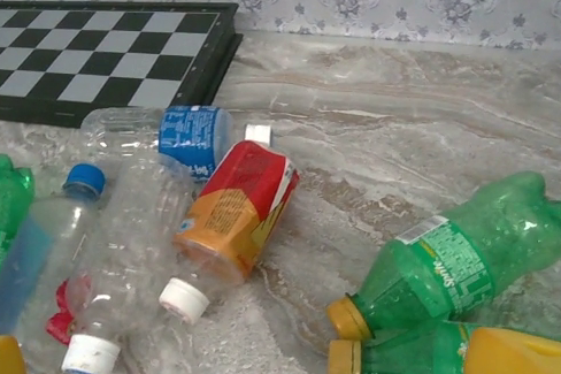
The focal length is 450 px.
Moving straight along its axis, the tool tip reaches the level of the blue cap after 271 mm.
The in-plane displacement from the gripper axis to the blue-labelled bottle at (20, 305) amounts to 144 mm to the left and 124 mm down.
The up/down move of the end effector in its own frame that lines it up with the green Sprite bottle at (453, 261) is 78 mm down.
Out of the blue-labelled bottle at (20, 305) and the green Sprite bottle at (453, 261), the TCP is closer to the green Sprite bottle.
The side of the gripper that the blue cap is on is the left.
